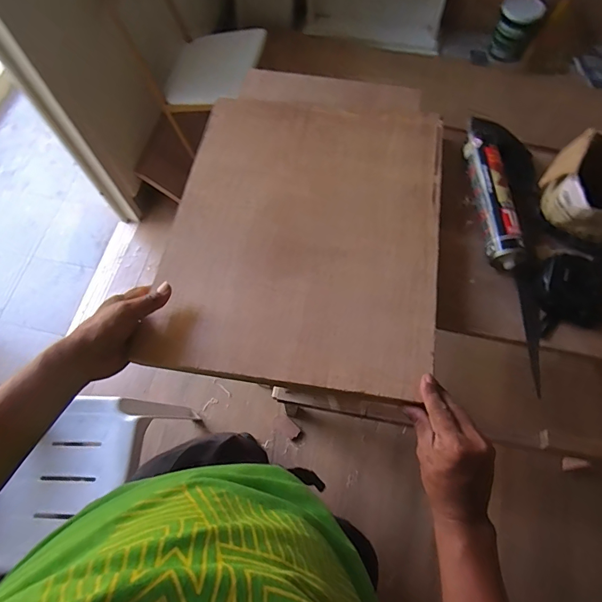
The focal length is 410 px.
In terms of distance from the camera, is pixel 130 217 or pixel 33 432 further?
pixel 130 217

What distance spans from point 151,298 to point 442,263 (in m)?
0.39

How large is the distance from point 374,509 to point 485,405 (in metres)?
0.49

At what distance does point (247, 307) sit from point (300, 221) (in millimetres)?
145

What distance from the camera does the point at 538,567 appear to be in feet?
3.75

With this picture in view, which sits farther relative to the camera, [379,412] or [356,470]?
[356,470]

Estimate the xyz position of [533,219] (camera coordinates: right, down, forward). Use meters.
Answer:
(0.329, -0.116, 0.574)

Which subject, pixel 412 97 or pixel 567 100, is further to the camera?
pixel 567 100

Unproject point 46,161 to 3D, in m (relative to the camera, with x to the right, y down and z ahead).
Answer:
(-1.083, -0.592, 1.725)

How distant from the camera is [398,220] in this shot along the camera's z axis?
55.8 centimetres

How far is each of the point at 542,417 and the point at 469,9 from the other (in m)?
1.71

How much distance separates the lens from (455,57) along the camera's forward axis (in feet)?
6.12

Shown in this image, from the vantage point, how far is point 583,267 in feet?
1.70

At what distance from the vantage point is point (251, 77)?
2.513ft

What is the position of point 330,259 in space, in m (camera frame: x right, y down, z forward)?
(0.039, -0.055, 0.541)

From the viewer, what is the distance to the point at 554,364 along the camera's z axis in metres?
1.27

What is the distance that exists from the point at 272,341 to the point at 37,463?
0.78 metres

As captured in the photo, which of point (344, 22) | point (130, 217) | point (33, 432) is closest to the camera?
point (33, 432)

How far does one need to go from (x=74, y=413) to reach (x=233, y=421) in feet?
1.60

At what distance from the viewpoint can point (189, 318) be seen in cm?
51.1

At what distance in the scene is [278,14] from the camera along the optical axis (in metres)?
1.92

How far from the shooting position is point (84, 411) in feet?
3.17

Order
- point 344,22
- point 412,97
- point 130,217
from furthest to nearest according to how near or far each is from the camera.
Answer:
point 344,22 > point 130,217 > point 412,97
